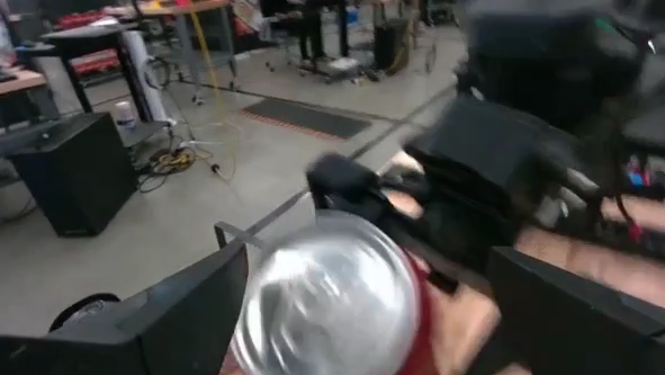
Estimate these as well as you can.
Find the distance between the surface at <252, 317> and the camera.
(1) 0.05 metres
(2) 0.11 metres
(2) 0.11 metres

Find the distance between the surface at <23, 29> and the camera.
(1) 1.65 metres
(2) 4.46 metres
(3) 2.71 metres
(3) 2.71 metres

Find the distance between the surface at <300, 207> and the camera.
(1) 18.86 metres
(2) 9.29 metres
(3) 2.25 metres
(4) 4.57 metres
(3) 2.25 metres

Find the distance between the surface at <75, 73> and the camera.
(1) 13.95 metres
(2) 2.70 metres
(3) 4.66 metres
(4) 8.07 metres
(2) 2.70 metres

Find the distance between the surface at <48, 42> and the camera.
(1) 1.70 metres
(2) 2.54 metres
(2) 2.54 metres

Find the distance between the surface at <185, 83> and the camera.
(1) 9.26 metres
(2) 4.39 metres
(2) 4.39 metres

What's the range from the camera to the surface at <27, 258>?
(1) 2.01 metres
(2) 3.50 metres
(1) 2.01 metres

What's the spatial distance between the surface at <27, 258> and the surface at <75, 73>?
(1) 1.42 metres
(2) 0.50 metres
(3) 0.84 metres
(1) 1.42 metres

